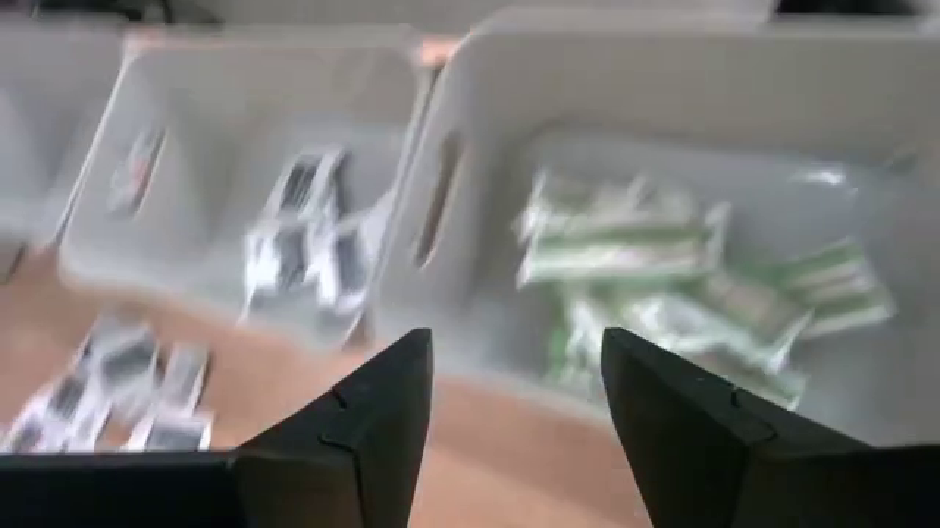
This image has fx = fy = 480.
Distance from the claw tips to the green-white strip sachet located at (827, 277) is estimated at 5.9 in.
